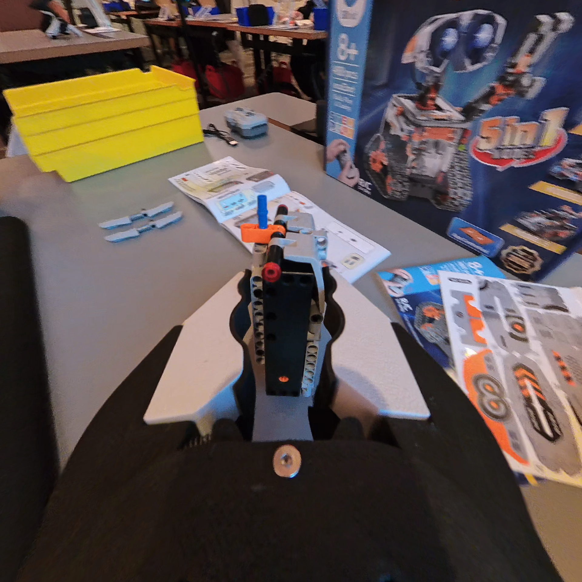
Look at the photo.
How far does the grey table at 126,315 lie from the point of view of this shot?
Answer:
It's roughly 24.4 centimetres from the lens.
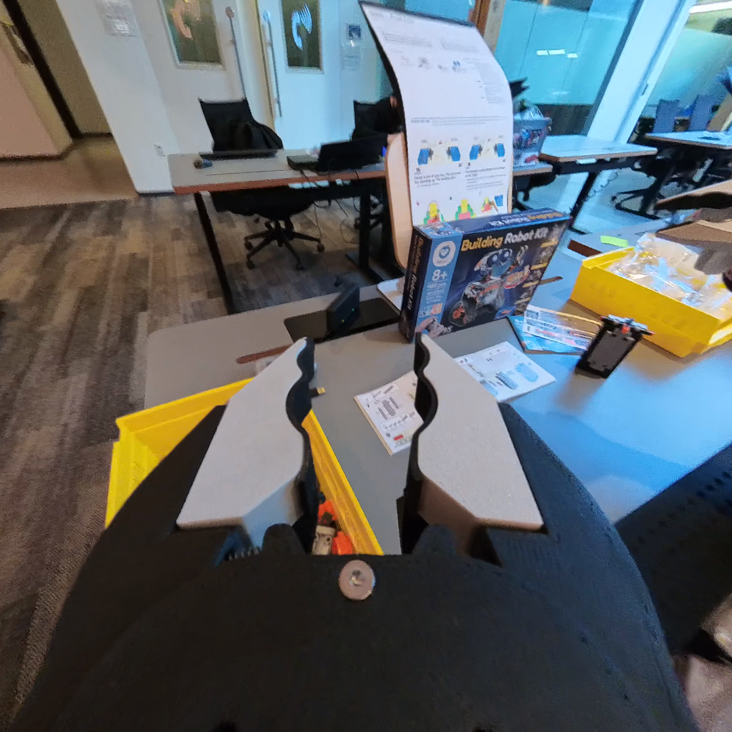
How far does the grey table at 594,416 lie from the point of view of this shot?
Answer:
It's roughly 52.1 centimetres from the lens.
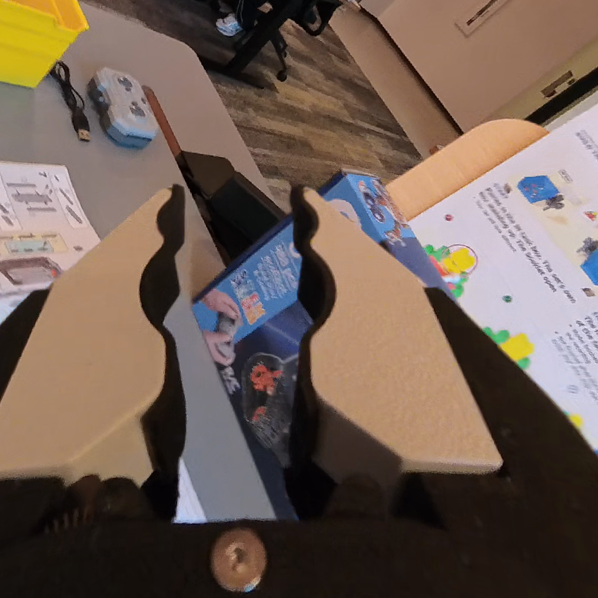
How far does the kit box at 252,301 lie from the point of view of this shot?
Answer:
It's roughly 43.9 centimetres from the lens.
